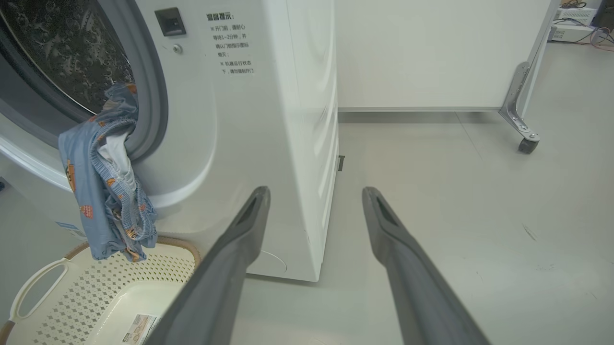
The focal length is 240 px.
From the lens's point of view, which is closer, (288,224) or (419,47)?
(288,224)

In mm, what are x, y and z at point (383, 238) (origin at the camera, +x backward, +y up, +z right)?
(-88, -19, 29)

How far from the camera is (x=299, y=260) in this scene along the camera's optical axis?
1.384ft

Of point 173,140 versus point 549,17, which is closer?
point 173,140

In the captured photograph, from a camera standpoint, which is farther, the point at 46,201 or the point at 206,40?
the point at 46,201

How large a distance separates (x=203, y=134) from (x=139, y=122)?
0.280ft

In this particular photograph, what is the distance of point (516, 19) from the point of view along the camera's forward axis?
0.668 m

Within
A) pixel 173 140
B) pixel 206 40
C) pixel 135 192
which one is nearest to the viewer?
pixel 206 40

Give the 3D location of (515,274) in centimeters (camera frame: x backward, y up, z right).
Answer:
(-46.1, -17.7, 43.4)

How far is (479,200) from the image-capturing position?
626mm

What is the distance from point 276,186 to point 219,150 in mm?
78

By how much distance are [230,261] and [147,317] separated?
562mm

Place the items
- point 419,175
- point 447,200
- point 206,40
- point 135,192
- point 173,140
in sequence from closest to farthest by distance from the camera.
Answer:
point 206,40, point 173,140, point 135,192, point 447,200, point 419,175

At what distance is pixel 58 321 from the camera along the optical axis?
1.349 feet

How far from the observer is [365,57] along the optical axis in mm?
830

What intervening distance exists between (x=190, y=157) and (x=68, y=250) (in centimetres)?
63.6

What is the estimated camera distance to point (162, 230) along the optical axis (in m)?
0.426

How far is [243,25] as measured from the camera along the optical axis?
0.600 feet

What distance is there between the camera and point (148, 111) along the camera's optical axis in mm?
274

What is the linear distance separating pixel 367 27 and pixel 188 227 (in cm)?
81.4

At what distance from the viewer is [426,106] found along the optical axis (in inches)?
35.26

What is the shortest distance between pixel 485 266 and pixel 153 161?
0.655 m

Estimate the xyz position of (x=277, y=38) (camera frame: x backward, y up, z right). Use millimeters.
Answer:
(-195, 127, -23)
